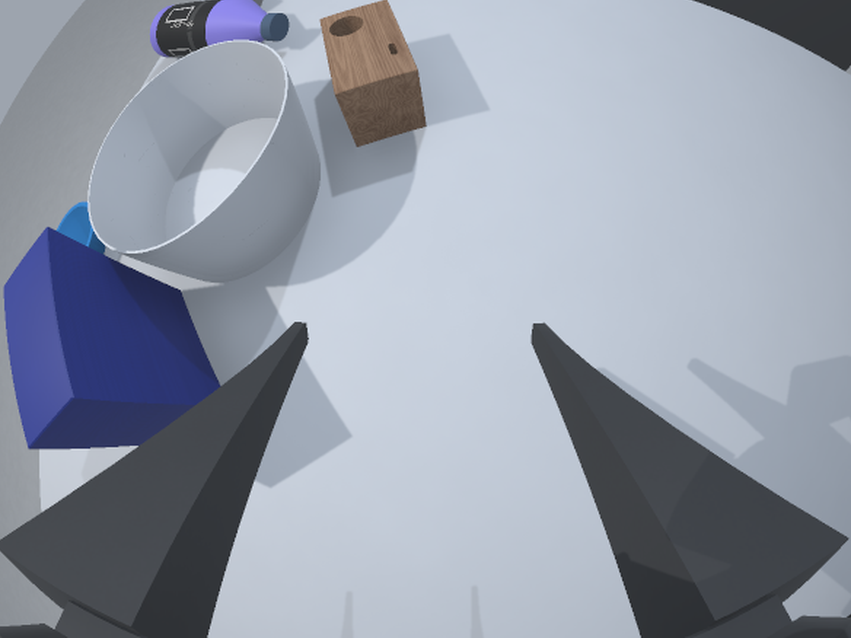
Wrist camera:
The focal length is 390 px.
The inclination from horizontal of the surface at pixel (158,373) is 90 degrees.
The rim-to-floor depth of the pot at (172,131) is 8.9 centimeters.
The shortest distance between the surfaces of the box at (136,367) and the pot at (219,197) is 0.6 centimeters.
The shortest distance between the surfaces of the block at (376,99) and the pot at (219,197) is 2.5 centimeters.
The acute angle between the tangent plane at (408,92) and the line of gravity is 0 degrees.
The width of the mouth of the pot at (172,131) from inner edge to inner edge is 17.0 centimeters.
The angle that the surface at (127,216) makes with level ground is 85 degrees.
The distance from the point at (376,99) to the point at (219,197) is 15.7 centimeters.
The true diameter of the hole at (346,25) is 2.8 centimeters.
